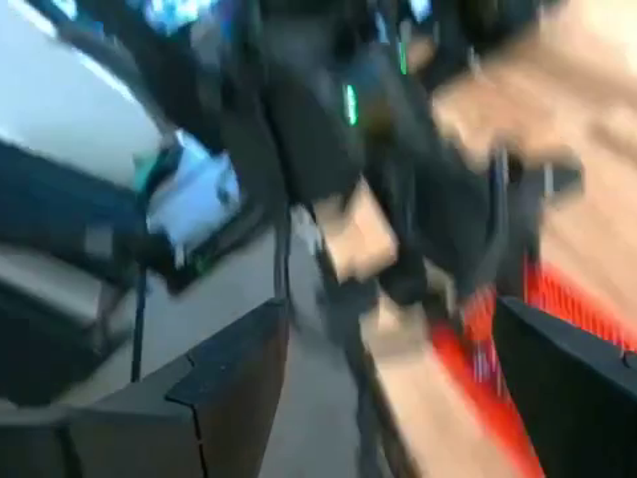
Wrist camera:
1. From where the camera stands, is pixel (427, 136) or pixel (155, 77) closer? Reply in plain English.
That would be pixel (427, 136).
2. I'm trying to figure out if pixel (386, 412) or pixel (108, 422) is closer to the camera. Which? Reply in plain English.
Pixel (108, 422) is the nearer one.
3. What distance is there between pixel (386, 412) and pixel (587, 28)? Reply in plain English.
The distance is about 20 inches.
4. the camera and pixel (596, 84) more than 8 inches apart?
yes
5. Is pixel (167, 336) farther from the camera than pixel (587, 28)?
yes
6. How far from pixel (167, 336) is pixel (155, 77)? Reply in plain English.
Somewhere around 75 inches.
